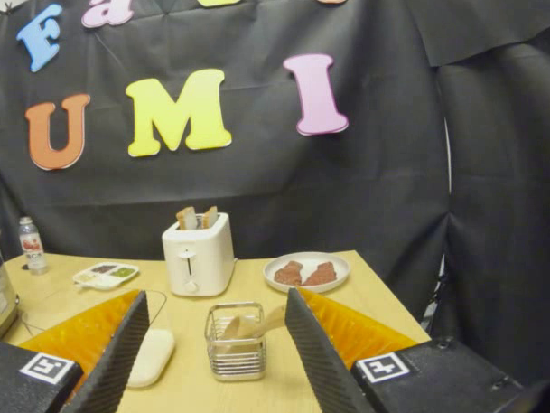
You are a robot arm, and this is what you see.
> Compare point (424, 127) with point (181, 347): which one is closer to the camera?
Point (181, 347)
> Find how much deeper point (1, 206) is than point (92, 290) in this image. Use inches. Roughly is fine. Spell it out.
Ten inches
> Which one is deeper in the image, point (348, 232) or point (299, 370)?
Point (348, 232)
> In this picture, how far from the camera is point (452, 264) in inches? Roughly is fine. Spell it out.
Thirty-five inches
